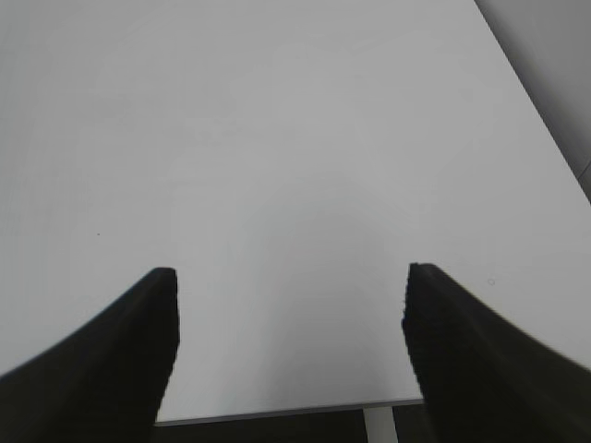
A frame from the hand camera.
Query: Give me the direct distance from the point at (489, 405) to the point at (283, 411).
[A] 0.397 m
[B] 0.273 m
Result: [B]
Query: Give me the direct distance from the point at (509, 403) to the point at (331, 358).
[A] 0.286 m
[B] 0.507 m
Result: [A]
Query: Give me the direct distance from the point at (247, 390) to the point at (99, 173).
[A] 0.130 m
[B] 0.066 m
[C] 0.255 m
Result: [C]
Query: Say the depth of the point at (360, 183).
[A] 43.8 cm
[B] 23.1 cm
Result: [A]
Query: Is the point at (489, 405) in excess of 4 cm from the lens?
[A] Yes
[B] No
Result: [A]
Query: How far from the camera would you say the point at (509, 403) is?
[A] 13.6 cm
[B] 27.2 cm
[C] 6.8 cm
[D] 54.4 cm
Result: [C]
